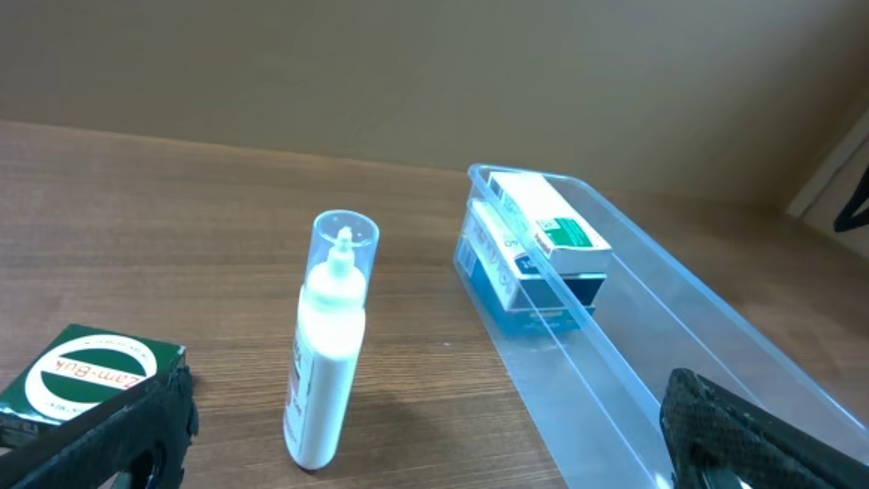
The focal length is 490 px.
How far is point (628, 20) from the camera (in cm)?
63.3
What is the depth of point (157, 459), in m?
0.084
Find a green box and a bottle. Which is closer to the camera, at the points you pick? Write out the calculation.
Green box: pixel (96, 361), depth ≈ 25.5 cm
Bottle: pixel (329, 331), depth ≈ 21.5 cm
Compare the depths: 21.5 < 25.5
Answer: bottle
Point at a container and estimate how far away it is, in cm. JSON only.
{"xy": [588, 371], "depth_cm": 27.4}
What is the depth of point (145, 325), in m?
0.317
